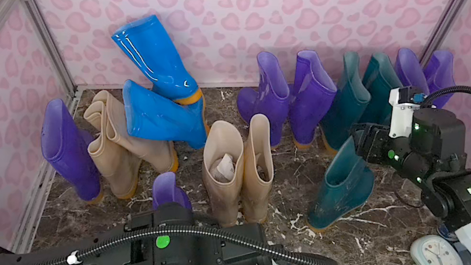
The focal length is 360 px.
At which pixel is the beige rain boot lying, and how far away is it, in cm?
(224, 146), 83.4 cm
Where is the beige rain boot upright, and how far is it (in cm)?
(258, 176), 70.3 cm
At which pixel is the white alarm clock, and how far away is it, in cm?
(433, 259), 83.2 cm
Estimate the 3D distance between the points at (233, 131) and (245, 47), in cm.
45.5
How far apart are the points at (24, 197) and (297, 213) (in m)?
0.767
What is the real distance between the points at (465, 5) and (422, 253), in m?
0.682
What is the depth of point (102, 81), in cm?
126.4
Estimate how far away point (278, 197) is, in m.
0.970
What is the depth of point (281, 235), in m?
0.899
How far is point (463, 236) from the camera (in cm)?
48.1
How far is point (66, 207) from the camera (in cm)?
96.0
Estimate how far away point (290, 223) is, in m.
0.919
